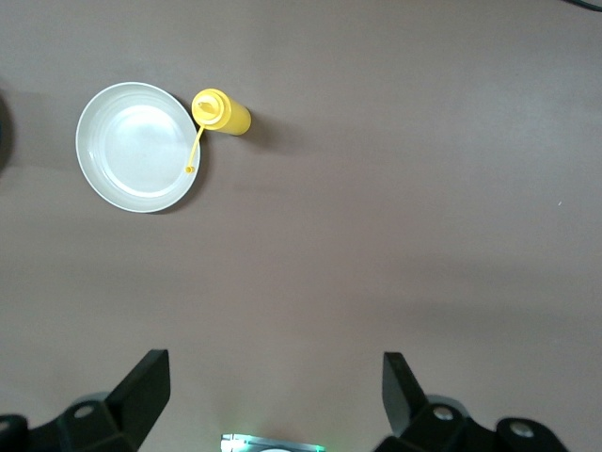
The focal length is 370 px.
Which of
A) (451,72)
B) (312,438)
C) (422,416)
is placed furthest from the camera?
(312,438)

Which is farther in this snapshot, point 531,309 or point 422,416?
point 531,309

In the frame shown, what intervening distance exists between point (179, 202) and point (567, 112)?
0.62 m

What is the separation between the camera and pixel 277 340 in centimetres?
63.9

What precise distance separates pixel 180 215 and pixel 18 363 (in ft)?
1.44

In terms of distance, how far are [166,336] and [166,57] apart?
1.536 feet

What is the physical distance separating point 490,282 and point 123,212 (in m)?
0.62

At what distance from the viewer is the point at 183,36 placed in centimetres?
55.0

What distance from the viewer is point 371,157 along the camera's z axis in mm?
567

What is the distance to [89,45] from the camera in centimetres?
56.1

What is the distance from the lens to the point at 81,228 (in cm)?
62.1

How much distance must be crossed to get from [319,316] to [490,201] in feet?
1.10

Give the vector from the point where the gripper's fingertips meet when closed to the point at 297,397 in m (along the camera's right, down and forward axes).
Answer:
(0.000, 0.249, 0.494)

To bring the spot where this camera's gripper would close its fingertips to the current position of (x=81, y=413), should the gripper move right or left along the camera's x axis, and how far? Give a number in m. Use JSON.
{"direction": "left", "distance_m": 0.053}

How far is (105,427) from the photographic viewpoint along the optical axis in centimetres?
9.9

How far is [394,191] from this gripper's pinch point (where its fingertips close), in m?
0.46

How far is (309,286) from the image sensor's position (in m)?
0.62

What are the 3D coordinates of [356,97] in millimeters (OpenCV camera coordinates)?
(80, -197, 551)

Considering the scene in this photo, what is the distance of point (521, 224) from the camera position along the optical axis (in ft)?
1.88

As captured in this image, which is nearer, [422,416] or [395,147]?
[422,416]

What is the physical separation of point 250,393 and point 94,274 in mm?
350

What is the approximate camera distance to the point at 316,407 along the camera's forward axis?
0.66 meters

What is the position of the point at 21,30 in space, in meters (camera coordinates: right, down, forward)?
(-0.439, -0.306, 0.563)

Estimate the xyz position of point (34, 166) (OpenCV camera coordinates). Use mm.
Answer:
(-451, -103, 604)

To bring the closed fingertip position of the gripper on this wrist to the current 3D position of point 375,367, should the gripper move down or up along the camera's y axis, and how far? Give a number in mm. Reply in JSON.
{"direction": "down", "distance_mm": 186}

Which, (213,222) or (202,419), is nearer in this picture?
(213,222)

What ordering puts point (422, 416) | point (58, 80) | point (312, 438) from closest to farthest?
point (422, 416) → point (58, 80) → point (312, 438)
